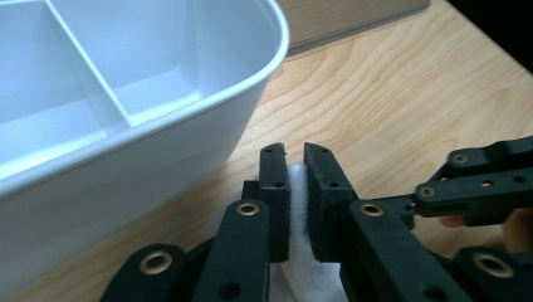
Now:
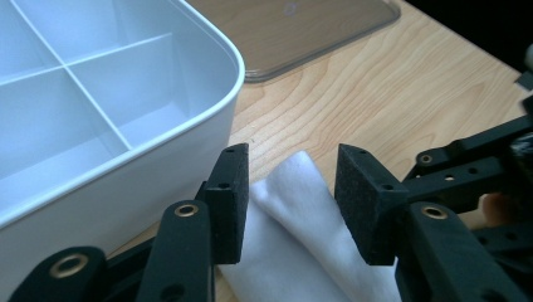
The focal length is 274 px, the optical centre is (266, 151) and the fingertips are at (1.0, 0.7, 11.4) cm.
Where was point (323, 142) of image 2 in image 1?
[343, 135]
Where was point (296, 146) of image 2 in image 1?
[314, 135]
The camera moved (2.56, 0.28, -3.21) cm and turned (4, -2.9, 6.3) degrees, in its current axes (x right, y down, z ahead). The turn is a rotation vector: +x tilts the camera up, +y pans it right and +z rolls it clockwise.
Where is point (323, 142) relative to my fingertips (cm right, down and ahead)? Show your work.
Match in image 1: (343, 135)
Lens distortion: small
With the camera's turn undone = (343, 135) rotated by (-4, 2.9, -6.3) degrees = (357, 145)
Shift in x = 357 - 323 = 34 px
Pixels from centre = 357 - 266 = 91 px
Depth = (focal length × move right - pixels from centre × move ahead) / shift = (274 × 2.56 - 91 × (-3.21)) / 34 = (701.44 - (-292.11)) / 34 = 993.55 / 34 = 29.2 cm
Right of the camera = (x - centre x) × depth / focal length = (323 - 266) × 29.2 / 274 = 6.1 cm
Down from the camera = (y - centre y) × depth / focal length = (142 - 151) × 29.2 / 274 = -1.0 cm
Offset = (right, down, depth) - fingertips = (6.1, -1.0, 29.2) - (1.0, 0.7, 11.4) = (5.1, -1.7, 17.8) cm
Between the fingers? no
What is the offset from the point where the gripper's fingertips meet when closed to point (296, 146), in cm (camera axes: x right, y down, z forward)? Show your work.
Match in image 1: (314, 135)
Lens distortion: small
With the camera's turn undone = (314, 135) rotated by (-4, 2.9, -6.3) degrees = (327, 148)
Shift in x = 327 - 296 = 31 px
Pixels from centre = 327 - 266 = 61 px
Depth = (focal length × move right - pixels from centre × move ahead) / shift = (274 × 2.56 - 61 × (-3.21)) / 31 = (701.44 - (-195.81)) / 31 = 897.25 / 31 = 28.9 cm
Right of the camera = (x - centre x) × depth / focal length = (296 - 266) × 28.9 / 274 = 3.2 cm
Down from the camera = (y - centre y) × depth / focal length = (146 - 151) × 28.9 / 274 = -0.5 cm
Offset = (right, down, depth) - fingertips = (3.2, -0.5, 28.9) - (1.0, 0.7, 11.4) = (2.2, -1.2, 17.5) cm
Between the fingers? no
